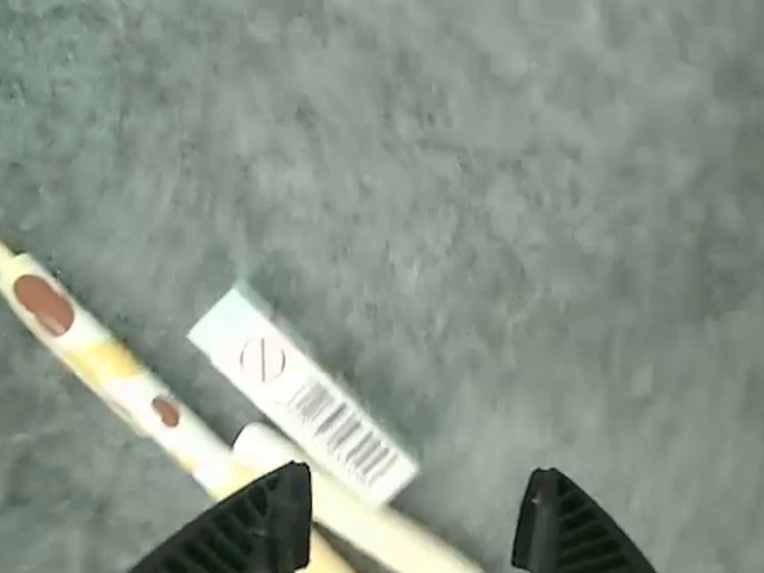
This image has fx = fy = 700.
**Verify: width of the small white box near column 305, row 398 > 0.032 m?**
No

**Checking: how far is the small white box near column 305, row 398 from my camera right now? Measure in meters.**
0.168 m, roughly.

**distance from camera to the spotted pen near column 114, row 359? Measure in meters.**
Roughly 0.165 m from the viewpoint.

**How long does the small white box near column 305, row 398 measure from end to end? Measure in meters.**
I'd say 0.064 m.

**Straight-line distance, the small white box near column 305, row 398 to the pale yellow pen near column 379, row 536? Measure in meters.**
The distance is about 0.040 m.

